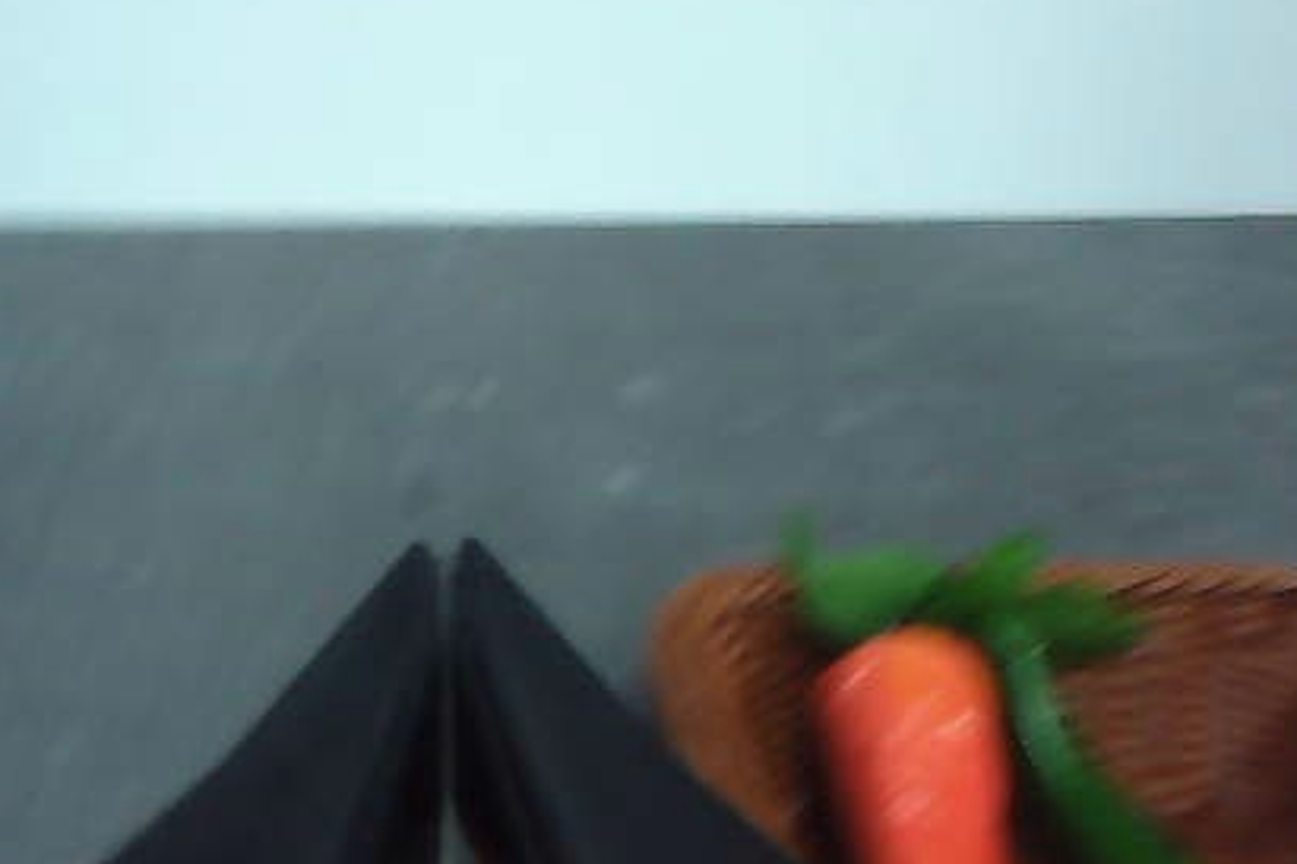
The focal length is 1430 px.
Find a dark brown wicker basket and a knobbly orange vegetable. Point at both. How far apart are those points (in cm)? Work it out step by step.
Dark brown wicker basket: pixel (1270, 710), depth ~ 37.3 cm
Knobbly orange vegetable: pixel (912, 732), depth ~ 31.9 cm
Gap across the image ~ 10.9 cm
Depth gap = 37.3 - 31.9 = 5.4 cm
Total distance = sqrt(gap across the image**2 + depth gap**2) = sqrt(10.9**2 + 5.4**2) = 12.2 cm
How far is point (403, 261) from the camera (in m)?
0.740
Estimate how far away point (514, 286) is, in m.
0.710
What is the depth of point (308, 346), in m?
0.643
